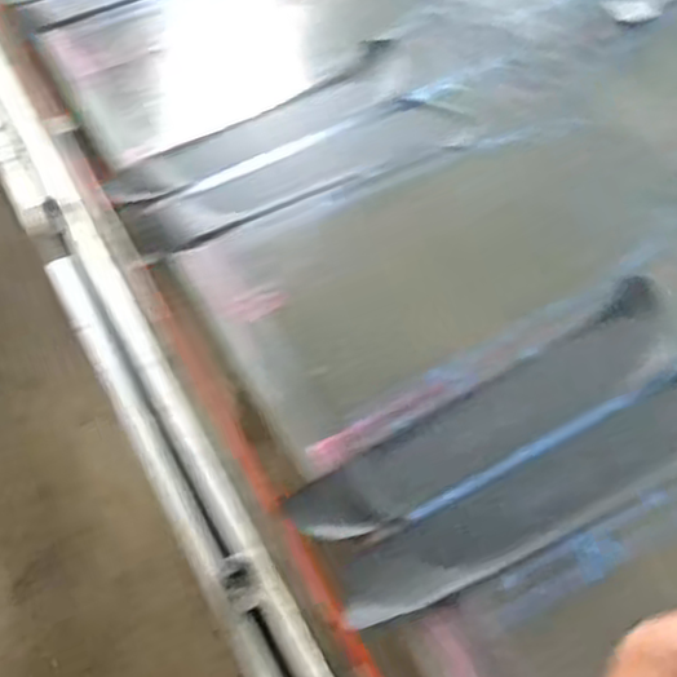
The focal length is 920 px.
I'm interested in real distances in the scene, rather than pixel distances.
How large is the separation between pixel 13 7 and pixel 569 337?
973 mm

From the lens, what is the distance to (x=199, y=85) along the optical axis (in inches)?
48.50

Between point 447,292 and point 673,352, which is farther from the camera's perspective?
point 447,292

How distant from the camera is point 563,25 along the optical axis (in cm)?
120.2

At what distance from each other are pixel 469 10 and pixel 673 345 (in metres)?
0.58

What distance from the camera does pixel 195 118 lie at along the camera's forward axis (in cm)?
119.1

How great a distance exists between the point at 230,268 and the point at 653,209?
1.517 ft

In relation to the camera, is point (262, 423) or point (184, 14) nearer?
point (262, 423)

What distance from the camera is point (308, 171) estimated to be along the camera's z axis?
111.4cm

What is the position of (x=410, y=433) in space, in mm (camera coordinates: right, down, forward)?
(67, 88, 861)

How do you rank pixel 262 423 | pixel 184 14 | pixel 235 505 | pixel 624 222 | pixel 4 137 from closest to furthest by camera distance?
pixel 235 505, pixel 262 423, pixel 624 222, pixel 4 137, pixel 184 14

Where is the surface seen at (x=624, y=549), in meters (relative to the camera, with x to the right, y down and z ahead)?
(0.235, 0.173, 0.763)

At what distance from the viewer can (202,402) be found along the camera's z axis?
3.164ft

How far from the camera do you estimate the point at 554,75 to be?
1.15 m

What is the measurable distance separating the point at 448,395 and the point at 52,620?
0.98 meters

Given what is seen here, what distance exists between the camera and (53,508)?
168.1 cm

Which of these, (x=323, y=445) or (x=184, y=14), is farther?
(x=184, y=14)

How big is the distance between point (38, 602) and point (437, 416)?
995 millimetres

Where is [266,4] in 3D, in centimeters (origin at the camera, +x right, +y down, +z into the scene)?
(-10.4, -48.5, 132.1)

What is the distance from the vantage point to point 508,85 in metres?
1.16

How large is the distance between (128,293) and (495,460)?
1.359 ft

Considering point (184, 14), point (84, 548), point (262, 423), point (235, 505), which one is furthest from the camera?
point (84, 548)

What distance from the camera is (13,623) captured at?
5.066 ft
